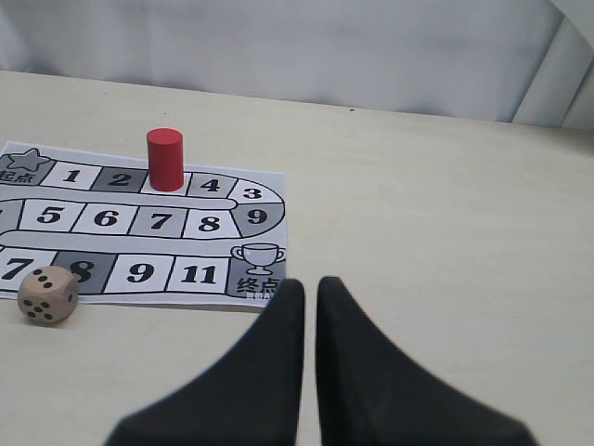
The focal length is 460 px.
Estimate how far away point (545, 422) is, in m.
0.310
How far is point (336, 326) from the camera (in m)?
0.089
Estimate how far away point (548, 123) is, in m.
0.755
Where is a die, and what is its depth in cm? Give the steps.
Position in the image: (48, 295)
Opposite edges: (47, 266), (47, 324)
Size in the image = 324 - 266 = 58 px
True size ≈ 4.0 cm
Depth = focal length · true size / size in the image = 460 · 4.0 / 58 = 31.7 cm
